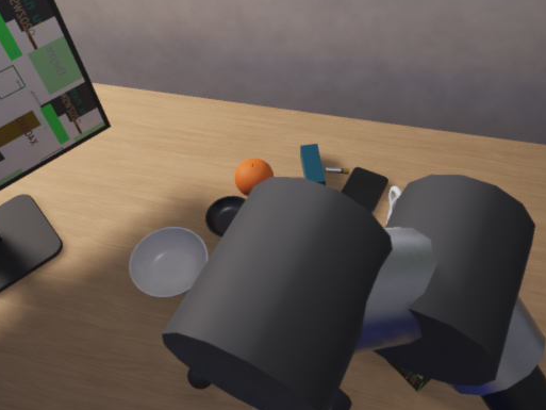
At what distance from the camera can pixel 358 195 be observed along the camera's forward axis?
0.967m

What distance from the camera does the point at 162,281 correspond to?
2.937ft

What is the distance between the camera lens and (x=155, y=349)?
2.732 ft

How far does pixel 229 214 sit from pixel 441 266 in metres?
0.672

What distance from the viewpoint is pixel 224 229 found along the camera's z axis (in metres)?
0.947

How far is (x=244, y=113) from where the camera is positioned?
3.644 ft

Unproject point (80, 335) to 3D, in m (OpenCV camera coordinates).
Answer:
(-0.311, 0.212, 0.853)

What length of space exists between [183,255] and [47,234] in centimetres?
25.6

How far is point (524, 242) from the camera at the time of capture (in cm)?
34.6

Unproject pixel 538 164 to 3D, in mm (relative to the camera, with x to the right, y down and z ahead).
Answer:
(495, -75, 994)

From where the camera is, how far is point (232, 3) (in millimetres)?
1095

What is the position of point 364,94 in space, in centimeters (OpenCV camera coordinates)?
(20.8, -25.2, 121.1)

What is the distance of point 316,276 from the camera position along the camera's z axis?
0.269m

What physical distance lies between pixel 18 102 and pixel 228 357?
685 millimetres

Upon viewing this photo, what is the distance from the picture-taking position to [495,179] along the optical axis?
98.0cm
